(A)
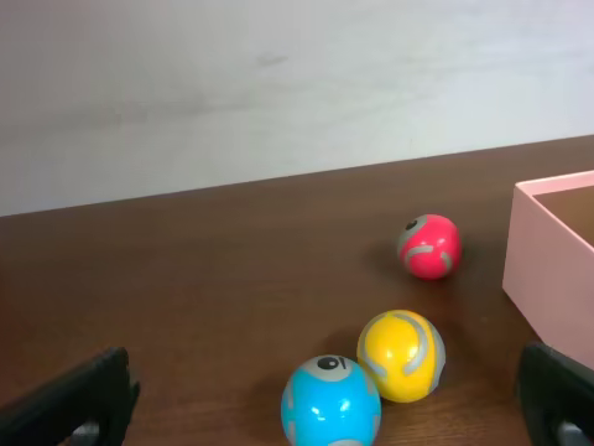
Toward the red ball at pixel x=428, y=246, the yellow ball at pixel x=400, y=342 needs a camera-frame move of 1.6 inches to the right, 2.1 inches up and 3.9 inches forward.
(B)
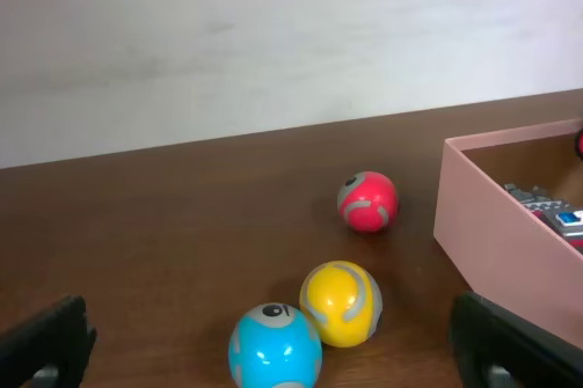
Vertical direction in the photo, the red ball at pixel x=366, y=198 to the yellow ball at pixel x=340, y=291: down.
